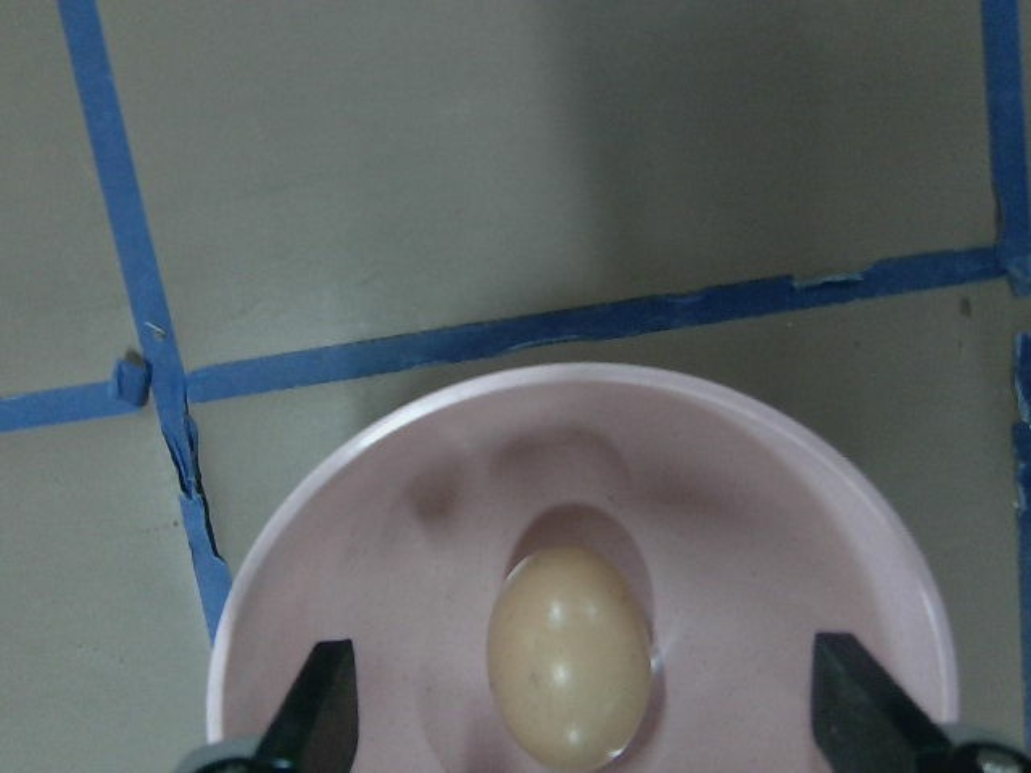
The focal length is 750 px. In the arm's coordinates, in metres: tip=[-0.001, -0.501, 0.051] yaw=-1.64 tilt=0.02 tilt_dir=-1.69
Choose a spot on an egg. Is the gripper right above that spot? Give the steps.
Egg: at (567, 651)
Where the gripper would land: (570, 614)
Offset right in the picture ≈ -0.001 m
Offset up in the picture ≈ -0.008 m
Picture right, in the arm's axes = (cos(yaw), sin(yaw)) = (cos(-1.64), sin(-1.64)) = (-0.069, -0.998)
Picture up, in the arm's axes = (-sin(yaw), cos(yaw)) = (0.998, -0.069)
Move = offset right × picture right + offset up × picture up = -0.001 × (-0.069, -0.998) + (-0.008) × (0.998, -0.069) = (-0.008, 0.002) m
Goal = tip + move = (-0.001, -0.501) + (-0.008, 0.002) = (-0.009, -0.499) m
Length of the move = √((-0.008)² + 0.002²) = 0.008 m
Lined up (within 0.02 m)? 0.008 < 0.02, so yes
